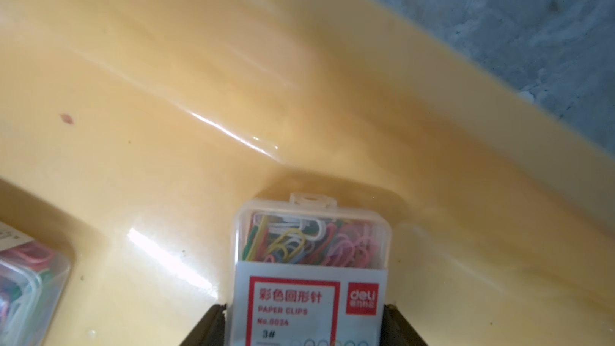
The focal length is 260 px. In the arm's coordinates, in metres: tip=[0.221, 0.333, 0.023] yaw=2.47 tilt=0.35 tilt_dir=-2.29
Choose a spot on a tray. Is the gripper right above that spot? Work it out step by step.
Tray: pixel (163, 108)
Going straight down, the gripper lands at: (298, 321)
Error right in the picture: about -0.051 m
Error up in the picture: about 0.073 m
Picture right, in the arm's axes = (cos(yaw), sin(yaw)) = (cos(2.47), sin(2.47)) = (-0.783, 0.622)
Picture up, in the arm's axes = (-sin(yaw), cos(yaw)) = (-0.622, -0.783)
Move = error right * picture right + error up * picture up = -0.051 * (-0.783, 0.622) + 0.073 * (-0.622, -0.783) = (-0.005, -0.089) m
New position = tip + move = (0.221, 0.333) + (-0.005, -0.089) = (0.216, 0.244) m
Distance to move = sqrt((-0.005)^2 + (-0.089)^2) = 0.089 m
Lined up (within 0.02 m)? 0.089 >= 0.02, so no
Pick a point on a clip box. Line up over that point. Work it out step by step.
Clip box: pixel (311, 250)
Going straight down, the gripper lands at: (298, 321)
Error right in the picture: about 0.004 m
Error up in the picture: about 0.029 m
Picture right, in the arm's axes = (cos(yaw), sin(yaw)) = (cos(2.47), sin(2.47)) = (-0.783, 0.622)
Picture up, in the arm's axes = (-sin(yaw), cos(yaw)) = (-0.622, -0.783)
Move = error right * picture right + error up * picture up = 0.004 * (-0.783, 0.622) + 0.029 * (-0.622, -0.783) = (-0.021, -0.020) m
New position = tip + move = (0.221, 0.333) + (-0.021, -0.020) = (0.200, 0.313) m
Distance to move = sqrt((-0.021)^2 + (-0.020)^2) = 0.029 m
Lined up already (within 0.02 m)? 0.029 >= 0.02, so no
